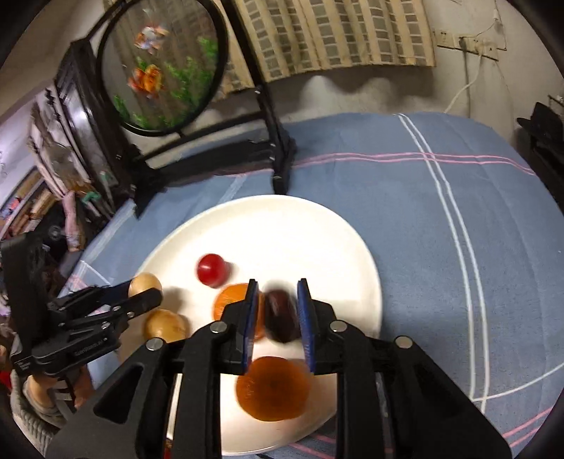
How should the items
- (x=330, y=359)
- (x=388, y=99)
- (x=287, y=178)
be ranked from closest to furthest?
(x=330, y=359) < (x=287, y=178) < (x=388, y=99)

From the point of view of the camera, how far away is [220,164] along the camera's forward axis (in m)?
0.365

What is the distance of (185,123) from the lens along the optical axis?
318mm

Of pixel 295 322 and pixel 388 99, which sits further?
pixel 388 99

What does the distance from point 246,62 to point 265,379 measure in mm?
344

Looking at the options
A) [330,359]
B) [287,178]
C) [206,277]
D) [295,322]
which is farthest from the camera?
[287,178]

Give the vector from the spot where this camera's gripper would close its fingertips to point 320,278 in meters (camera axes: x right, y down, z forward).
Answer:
(0.034, 0.004, 0.051)

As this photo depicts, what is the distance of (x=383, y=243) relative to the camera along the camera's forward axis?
0.184 m

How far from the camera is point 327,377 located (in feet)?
0.384

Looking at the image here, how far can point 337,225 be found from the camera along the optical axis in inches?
7.38

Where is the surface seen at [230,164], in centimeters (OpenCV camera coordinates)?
(-8.5, -11.5, 36.1)

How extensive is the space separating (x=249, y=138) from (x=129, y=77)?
273mm

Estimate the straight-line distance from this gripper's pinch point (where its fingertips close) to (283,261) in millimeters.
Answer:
79

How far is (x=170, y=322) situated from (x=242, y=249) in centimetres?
11.1

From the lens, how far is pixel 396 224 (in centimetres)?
19.1

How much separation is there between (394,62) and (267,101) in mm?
587

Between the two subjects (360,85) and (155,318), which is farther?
(360,85)

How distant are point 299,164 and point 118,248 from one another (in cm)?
37.8

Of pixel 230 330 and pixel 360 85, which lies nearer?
pixel 230 330

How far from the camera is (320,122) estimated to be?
0.424 metres

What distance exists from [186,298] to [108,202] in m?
1.817

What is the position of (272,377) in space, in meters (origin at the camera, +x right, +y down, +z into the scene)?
(-0.004, 0.084, 0.104)

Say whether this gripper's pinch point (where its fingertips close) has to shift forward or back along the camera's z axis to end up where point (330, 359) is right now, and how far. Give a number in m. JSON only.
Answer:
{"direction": "back", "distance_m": 0.066}

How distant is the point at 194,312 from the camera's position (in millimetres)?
196

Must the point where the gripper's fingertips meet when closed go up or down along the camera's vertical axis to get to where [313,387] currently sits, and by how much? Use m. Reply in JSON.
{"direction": "down", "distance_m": 0.069}

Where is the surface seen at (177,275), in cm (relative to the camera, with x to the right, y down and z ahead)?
(-12.3, 5.3, 23.6)

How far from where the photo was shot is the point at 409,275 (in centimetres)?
15.3
